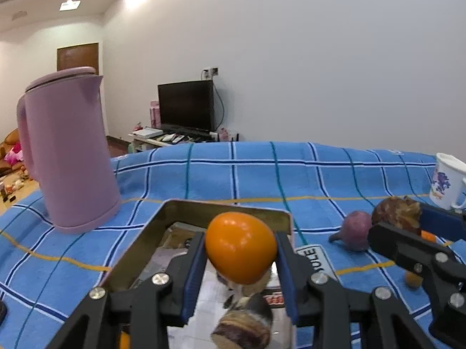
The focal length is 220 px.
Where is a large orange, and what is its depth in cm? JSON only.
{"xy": [241, 248], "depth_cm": 9.6}
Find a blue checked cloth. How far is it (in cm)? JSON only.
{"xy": [316, 185], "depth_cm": 37.3}
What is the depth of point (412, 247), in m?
0.081
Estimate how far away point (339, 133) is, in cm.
128.7
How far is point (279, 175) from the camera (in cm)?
37.7
